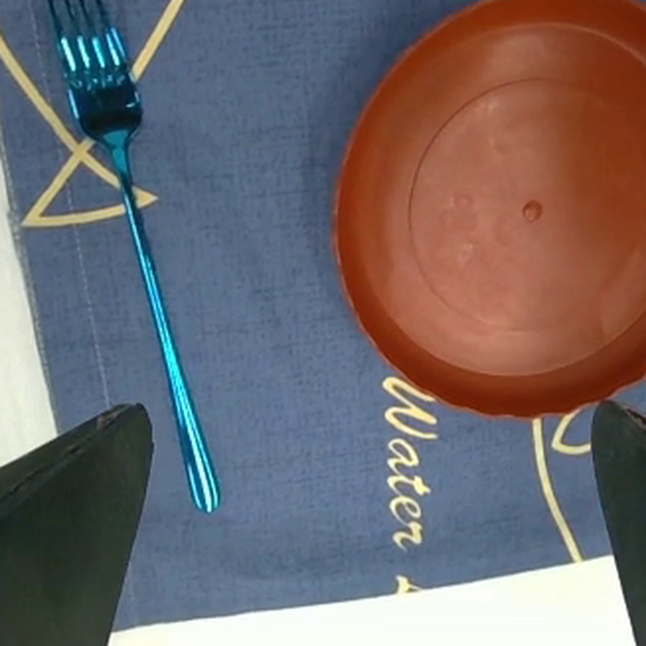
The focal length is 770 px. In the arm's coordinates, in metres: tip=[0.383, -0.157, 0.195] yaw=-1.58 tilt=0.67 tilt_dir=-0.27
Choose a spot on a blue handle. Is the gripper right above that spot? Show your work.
Blue handle: at (206, 494)
Spot straight below the gripper: (291, 275)
Error right in the image ≈ -0.039 m
Error up in the image ≈ -0.095 m
Image right, in the arm's axes = (cos(yaw), sin(yaw)) = (cos(-1.58), sin(-1.58)) = (-0.009, -1.000)
Image up, in the arm's axes = (-sin(yaw), cos(yaw)) = (1.000, -0.009)
Move = error right · image right + error up · image up = -0.039 · (-0.009, -1.000) + (-0.095) · (1.000, -0.009) = (-0.095, 0.040) m
Target = tip + move = (0.383, -0.157) + (-0.095, 0.040) = (0.288, -0.117) m
Length of the move = √((-0.095)² + 0.040²) = 0.103 m
Lined up (within 0.02 m)? 0.103 ≥ 0.02, so no
